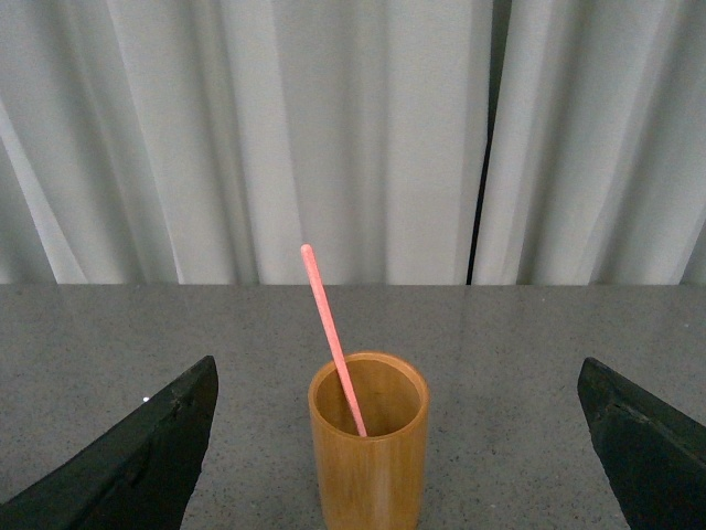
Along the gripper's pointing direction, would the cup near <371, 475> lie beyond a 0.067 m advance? yes
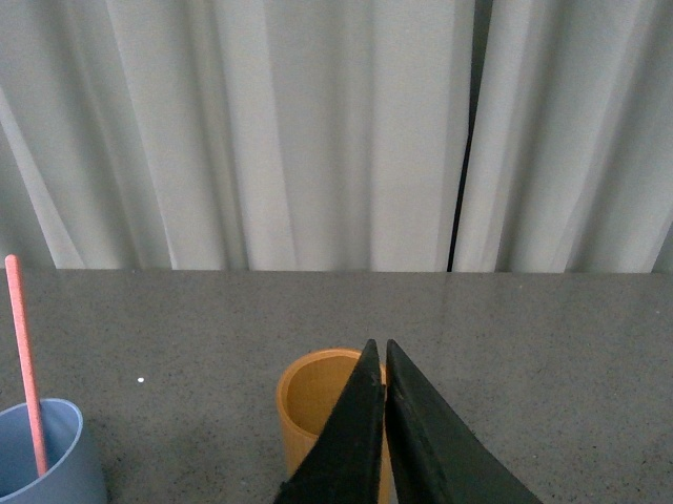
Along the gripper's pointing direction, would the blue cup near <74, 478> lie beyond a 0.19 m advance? no
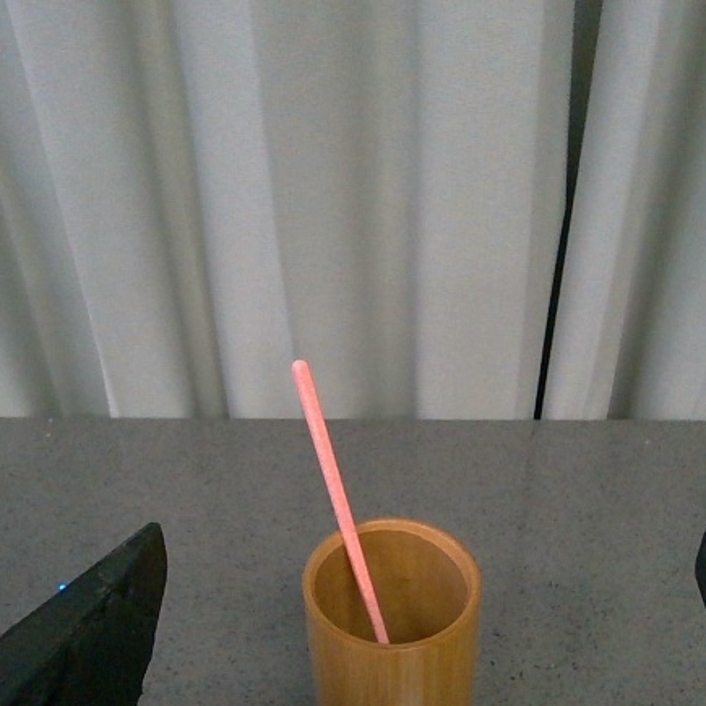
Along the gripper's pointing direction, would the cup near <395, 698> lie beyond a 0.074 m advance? yes
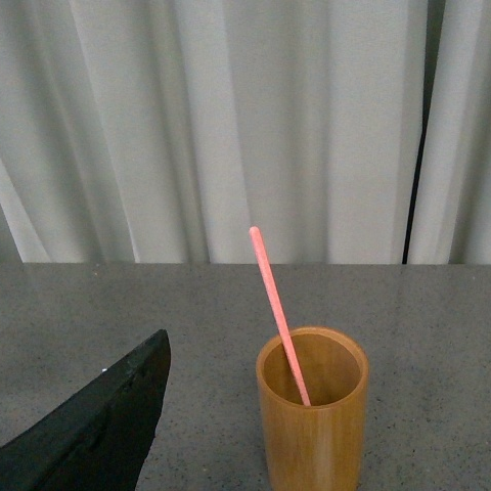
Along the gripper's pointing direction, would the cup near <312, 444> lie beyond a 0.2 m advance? no
